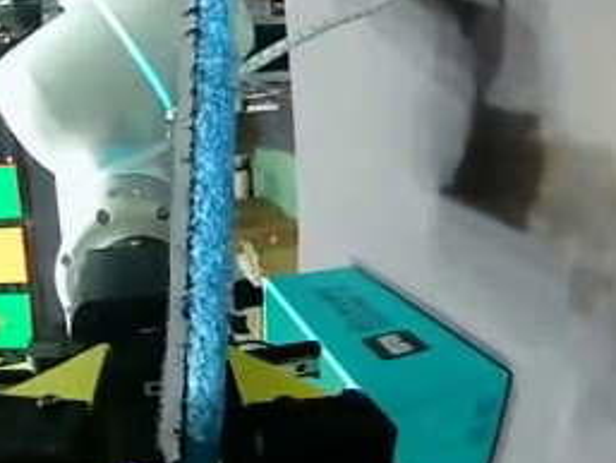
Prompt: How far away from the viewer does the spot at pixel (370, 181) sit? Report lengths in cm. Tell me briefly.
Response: The spot at pixel (370, 181) sits about 68.4 cm away.

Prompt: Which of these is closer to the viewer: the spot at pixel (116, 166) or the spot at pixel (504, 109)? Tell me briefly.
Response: Closer: the spot at pixel (116, 166)

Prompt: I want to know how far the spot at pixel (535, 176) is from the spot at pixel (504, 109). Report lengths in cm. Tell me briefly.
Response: Somewhere around 6.6 cm.

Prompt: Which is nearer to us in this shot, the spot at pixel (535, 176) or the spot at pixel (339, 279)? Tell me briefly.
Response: The closer one is the spot at pixel (535, 176).

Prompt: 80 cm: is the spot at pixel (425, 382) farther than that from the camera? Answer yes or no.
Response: no

